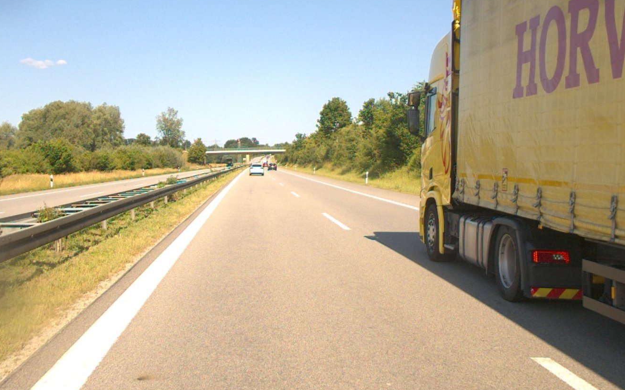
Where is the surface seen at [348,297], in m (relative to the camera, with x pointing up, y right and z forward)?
(-1.11, 0.40, 8.83)

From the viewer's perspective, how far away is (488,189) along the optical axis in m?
9.65

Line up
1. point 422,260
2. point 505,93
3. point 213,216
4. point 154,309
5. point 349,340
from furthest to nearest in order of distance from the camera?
point 213,216 > point 422,260 > point 505,93 > point 154,309 > point 349,340

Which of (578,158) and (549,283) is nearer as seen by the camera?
(578,158)

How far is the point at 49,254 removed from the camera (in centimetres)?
1163

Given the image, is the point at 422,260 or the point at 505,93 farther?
the point at 422,260

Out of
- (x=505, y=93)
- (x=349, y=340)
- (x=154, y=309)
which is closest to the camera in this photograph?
(x=349, y=340)

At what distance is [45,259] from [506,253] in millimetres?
6506

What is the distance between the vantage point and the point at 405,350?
644 centimetres

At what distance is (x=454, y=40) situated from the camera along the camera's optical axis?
11.8 m

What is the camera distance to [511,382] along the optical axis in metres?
5.52

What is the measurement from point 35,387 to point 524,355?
379 cm

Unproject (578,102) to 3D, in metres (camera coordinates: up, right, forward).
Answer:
(0.81, 2.44, 7.16)

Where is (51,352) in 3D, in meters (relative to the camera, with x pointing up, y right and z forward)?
(-1.21, -2.10, 6.11)

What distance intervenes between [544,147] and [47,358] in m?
5.13

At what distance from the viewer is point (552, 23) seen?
7.72m

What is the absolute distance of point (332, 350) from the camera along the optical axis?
251 inches

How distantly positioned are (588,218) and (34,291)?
5.83m

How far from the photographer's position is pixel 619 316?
7144 millimetres

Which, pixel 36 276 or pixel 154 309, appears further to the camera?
pixel 36 276

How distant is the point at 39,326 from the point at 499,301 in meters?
4.91

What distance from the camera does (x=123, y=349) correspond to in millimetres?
6241

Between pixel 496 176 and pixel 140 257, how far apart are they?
583 centimetres
